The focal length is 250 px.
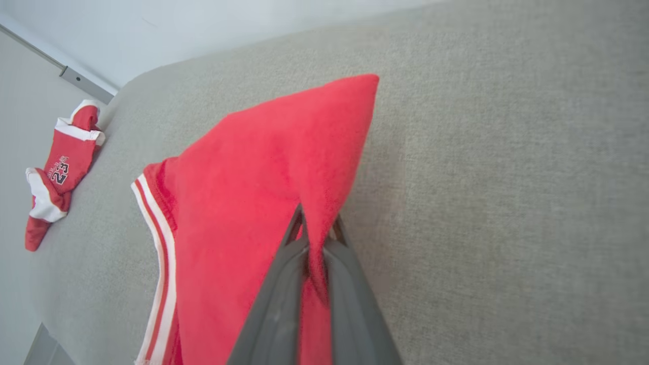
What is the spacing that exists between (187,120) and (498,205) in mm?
322

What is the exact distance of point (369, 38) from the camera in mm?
242

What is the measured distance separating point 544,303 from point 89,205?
48.2 cm

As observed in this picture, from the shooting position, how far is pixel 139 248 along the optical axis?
0.809ft

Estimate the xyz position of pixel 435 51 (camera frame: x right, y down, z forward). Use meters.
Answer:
(0.091, -0.105, 0.200)

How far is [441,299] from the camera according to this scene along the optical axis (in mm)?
129

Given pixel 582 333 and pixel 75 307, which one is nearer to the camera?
pixel 582 333

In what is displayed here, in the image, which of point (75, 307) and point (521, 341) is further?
point (75, 307)

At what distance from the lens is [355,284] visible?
6.4 cm

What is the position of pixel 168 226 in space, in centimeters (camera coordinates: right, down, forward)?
(-13.8, 4.0, 22.0)

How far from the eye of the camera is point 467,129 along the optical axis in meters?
0.159

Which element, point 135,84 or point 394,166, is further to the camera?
point 135,84

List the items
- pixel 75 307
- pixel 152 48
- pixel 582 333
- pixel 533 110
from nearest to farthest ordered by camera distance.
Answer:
pixel 582 333
pixel 533 110
pixel 75 307
pixel 152 48

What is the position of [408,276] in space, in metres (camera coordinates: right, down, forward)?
(0.048, 0.053, 0.138)

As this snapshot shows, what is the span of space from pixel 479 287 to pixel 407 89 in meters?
0.143

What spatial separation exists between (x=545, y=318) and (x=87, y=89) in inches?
47.68

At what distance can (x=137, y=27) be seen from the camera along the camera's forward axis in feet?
1.856

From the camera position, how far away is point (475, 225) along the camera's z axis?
135 mm

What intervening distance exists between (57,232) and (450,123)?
54.5cm

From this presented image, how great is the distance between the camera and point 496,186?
0.139 metres

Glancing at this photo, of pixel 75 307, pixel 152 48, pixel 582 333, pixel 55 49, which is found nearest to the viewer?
pixel 582 333

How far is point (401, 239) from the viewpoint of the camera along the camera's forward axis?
147 millimetres

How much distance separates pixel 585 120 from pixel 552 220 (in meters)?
0.065
